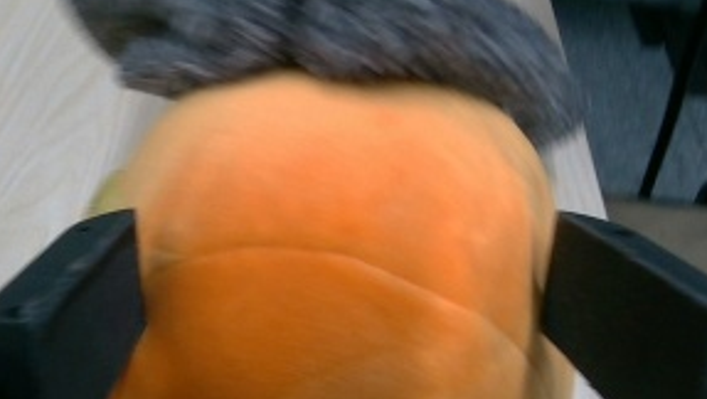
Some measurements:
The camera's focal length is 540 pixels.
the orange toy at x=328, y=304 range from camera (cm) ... 8.4
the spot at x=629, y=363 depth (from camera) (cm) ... 7.5
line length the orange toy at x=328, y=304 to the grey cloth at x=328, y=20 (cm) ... 5.0
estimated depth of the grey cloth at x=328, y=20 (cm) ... 9.7
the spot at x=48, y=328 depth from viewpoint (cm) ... 5.7
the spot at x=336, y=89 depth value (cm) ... 9.9
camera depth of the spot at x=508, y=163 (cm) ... 10.1
